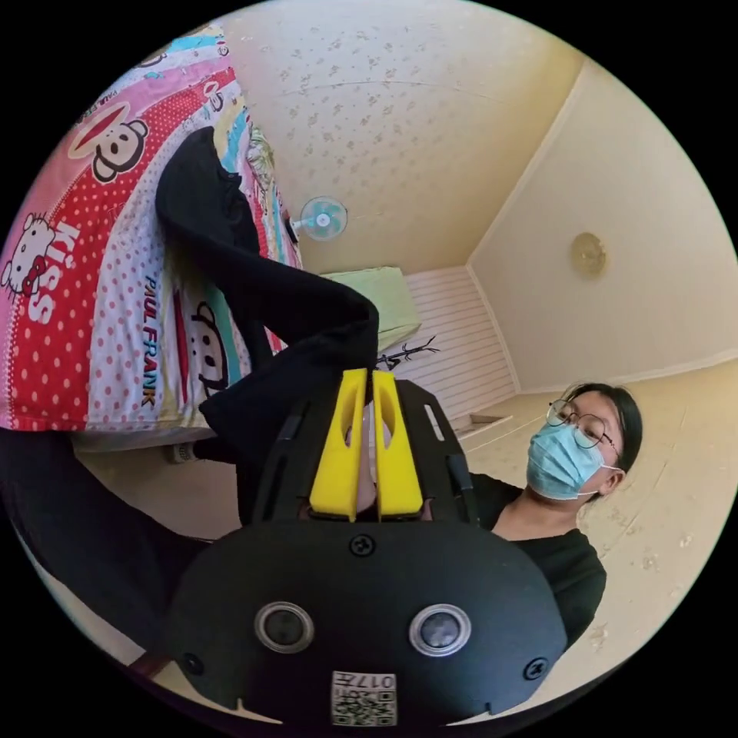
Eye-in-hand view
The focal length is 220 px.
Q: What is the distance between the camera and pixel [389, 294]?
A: ~246 cm
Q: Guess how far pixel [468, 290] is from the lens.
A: ~291 cm
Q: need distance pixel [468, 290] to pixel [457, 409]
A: ~176 cm
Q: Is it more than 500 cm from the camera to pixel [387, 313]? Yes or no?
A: no
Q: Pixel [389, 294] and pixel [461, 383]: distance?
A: ~149 cm
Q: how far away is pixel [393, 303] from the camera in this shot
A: ~246 cm
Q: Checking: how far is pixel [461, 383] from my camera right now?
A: ~274 cm
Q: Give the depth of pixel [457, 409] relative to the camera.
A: ~271 cm
